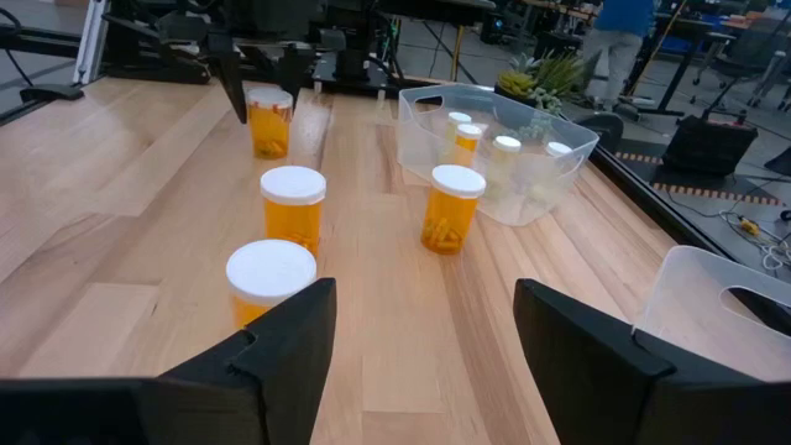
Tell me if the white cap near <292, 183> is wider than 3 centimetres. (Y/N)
Y
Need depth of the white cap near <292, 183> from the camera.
About 28.9 centimetres
